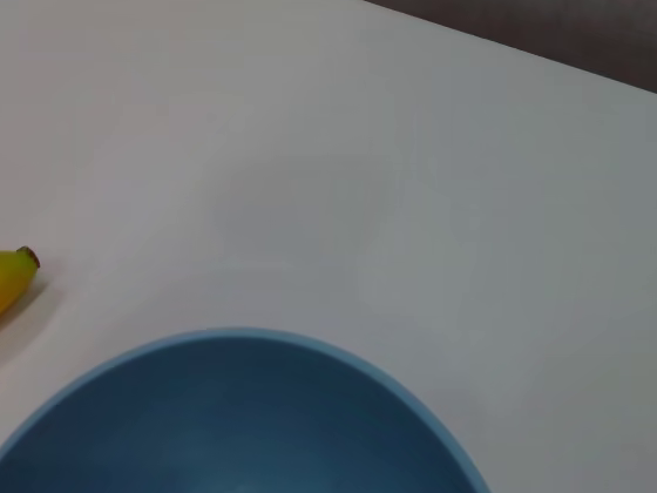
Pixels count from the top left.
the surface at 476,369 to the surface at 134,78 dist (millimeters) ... 291
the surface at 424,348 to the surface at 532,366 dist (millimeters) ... 50
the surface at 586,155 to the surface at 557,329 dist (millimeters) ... 128
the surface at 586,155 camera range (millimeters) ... 421
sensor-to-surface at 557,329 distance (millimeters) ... 343
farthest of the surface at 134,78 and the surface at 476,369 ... surface at 134,78
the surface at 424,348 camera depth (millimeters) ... 336
